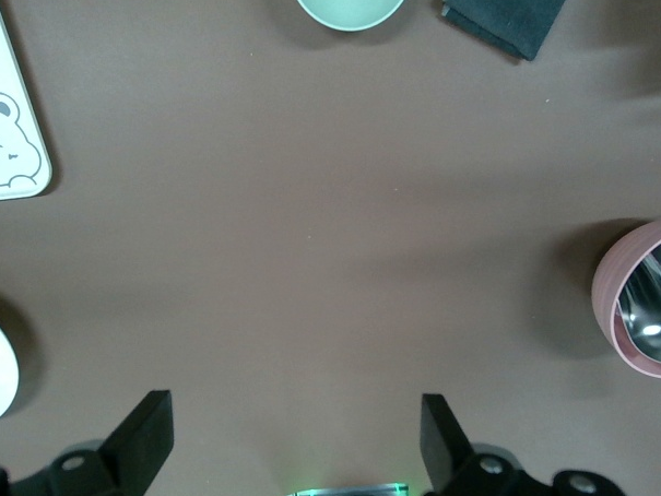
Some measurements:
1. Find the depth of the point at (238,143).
19 inches
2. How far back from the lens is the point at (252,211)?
20 inches
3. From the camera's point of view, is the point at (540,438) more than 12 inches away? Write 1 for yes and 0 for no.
1
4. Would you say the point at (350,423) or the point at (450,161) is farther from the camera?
the point at (350,423)
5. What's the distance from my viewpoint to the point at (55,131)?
18 inches
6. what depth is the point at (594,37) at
18 inches
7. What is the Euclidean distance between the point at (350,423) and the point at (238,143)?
16 inches
